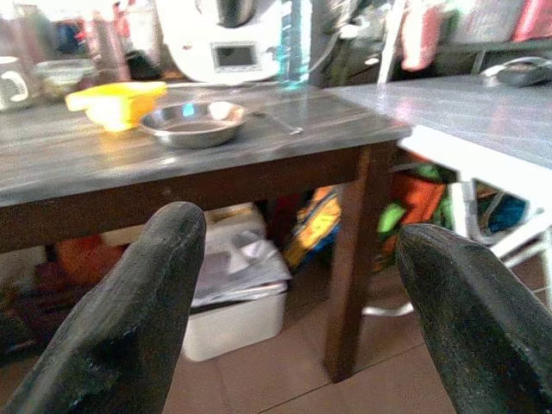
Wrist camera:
- closest between the surface at (386, 46) and the surface at (116, 216): The surface at (116, 216).
- closest between the surface at (244, 328) and the surface at (404, 18): The surface at (404, 18).
- closest between the surface at (536, 130) and the surface at (46, 312): The surface at (536, 130).
- range to the surface at (489, 303): 0.06 m.
- est. distance the surface at (489, 303) to the surface at (116, 216): 0.46 m.
- spatial distance the surface at (536, 130) to the surface at (244, 328): 0.83 m.
